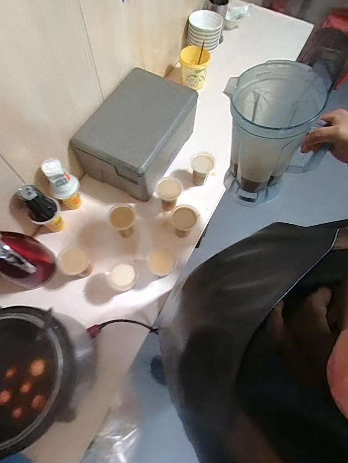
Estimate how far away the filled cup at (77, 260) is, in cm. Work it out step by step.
Opposite edges: (57, 264), (91, 264)
Real size ≈ 10.3 cm
Size in the image = 91 − 57 = 34 px
Focal length ≈ 250 px
Depth = focal length × real size ÷ size in the image = 250 × 10.3 ÷ 34 = 75.7 cm
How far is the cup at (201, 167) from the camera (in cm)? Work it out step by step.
Opposite edges: (210, 154), (193, 184)
Real size ≈ 12.7 cm
Size in the image = √((210 − 193)² + (184 − 154)²) = 34 px
Depth = focal length × real size ÷ size in the image = 250 × 12.7 ÷ 34 = 93.4 cm
